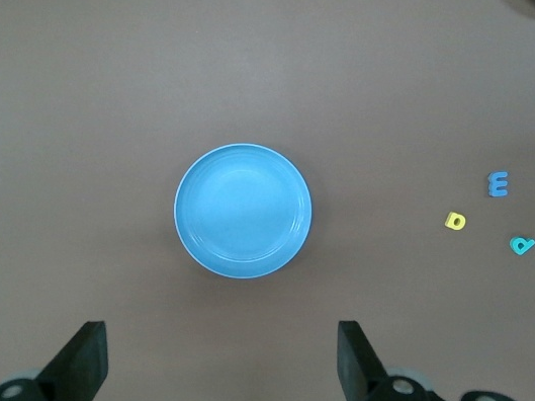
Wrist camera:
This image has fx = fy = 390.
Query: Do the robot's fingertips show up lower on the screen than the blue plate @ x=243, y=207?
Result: yes
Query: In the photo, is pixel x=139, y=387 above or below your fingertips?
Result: below
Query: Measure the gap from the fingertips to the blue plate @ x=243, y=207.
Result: approximately 41.9 centimetres
